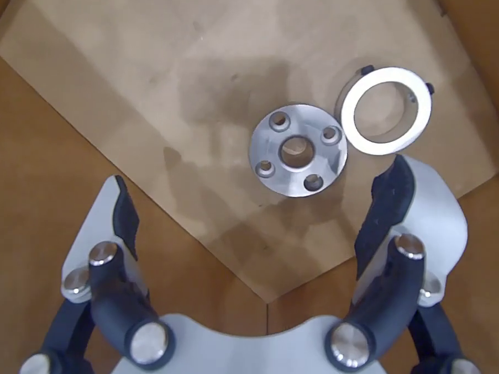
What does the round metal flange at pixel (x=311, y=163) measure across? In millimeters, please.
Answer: 56
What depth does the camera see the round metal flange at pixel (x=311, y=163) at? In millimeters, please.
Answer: 152
